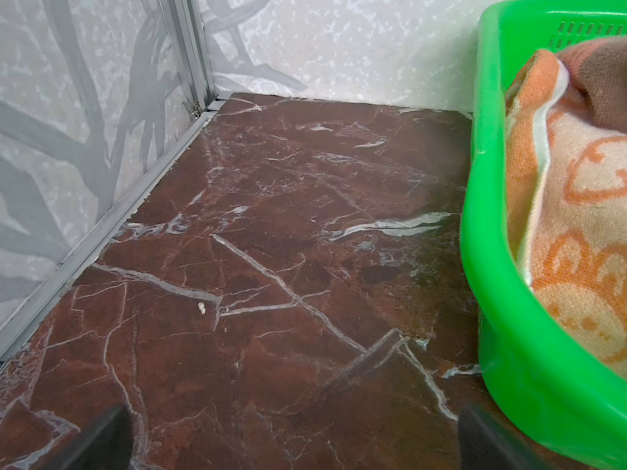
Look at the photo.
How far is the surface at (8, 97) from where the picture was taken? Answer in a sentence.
The depth is 23.9cm.
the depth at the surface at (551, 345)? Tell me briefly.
Roughly 9.5cm from the viewpoint.
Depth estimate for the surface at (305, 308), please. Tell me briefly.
About 21.2cm from the camera.
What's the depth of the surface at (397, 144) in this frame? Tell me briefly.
Roughly 33.3cm.
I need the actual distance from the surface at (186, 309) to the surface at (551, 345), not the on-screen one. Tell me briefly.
Approximately 18.9cm.
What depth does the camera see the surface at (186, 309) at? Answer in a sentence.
The depth is 21.1cm.
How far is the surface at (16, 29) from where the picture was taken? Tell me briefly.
23.8cm.
